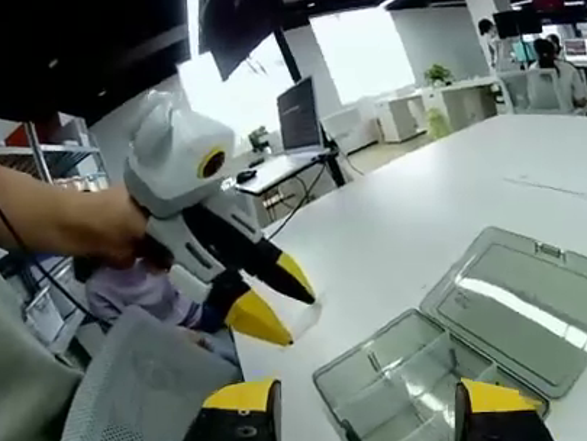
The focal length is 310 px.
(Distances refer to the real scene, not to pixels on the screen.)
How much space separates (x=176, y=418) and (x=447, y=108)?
148.82 inches

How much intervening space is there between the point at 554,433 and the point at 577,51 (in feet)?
9.81

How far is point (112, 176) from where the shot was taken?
3.80 m

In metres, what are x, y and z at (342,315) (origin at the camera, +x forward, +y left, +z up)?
(0.378, -0.062, -0.123)

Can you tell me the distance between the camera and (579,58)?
1440mm

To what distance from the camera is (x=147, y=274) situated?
3.246ft

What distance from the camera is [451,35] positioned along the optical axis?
428.2cm

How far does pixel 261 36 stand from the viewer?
0.78 meters

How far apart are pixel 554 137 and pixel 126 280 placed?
55.24 inches

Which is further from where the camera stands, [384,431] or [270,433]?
[384,431]

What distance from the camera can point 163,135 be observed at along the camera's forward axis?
0.18 meters

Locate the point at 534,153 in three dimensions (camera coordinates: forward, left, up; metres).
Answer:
(0.562, -0.571, 0.183)

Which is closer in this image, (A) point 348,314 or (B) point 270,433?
(B) point 270,433

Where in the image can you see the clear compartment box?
(412, 409)

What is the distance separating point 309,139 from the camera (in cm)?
97.7

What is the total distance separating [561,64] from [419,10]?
13.116ft

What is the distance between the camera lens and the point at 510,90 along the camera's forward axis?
1.55 meters

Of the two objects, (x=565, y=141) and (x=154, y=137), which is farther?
(x=565, y=141)
